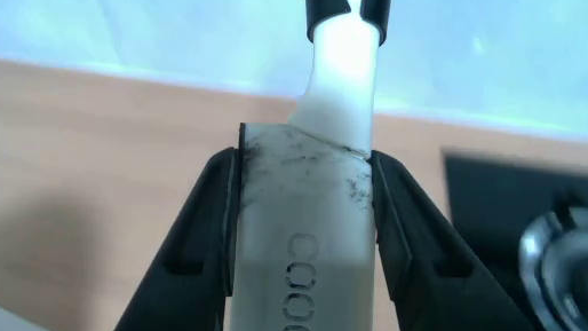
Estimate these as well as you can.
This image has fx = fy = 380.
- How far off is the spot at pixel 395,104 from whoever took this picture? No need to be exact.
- about 25 in
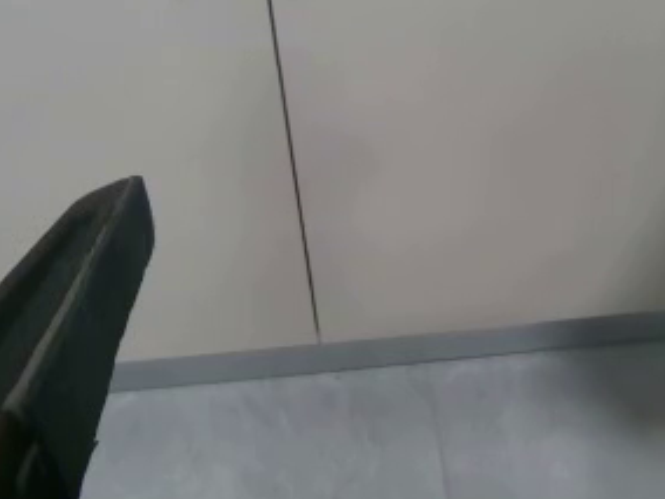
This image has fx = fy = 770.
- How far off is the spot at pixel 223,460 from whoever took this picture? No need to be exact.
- about 35 in
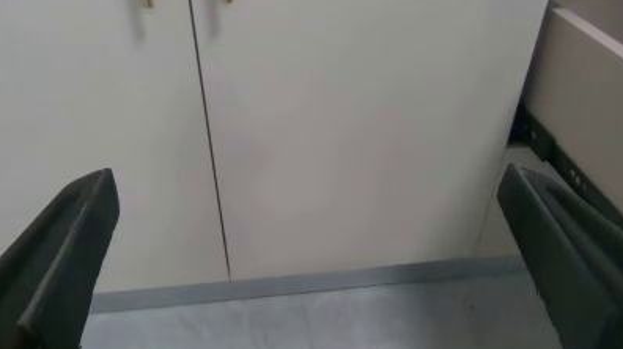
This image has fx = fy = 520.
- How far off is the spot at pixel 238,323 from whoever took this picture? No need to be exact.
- about 35 in
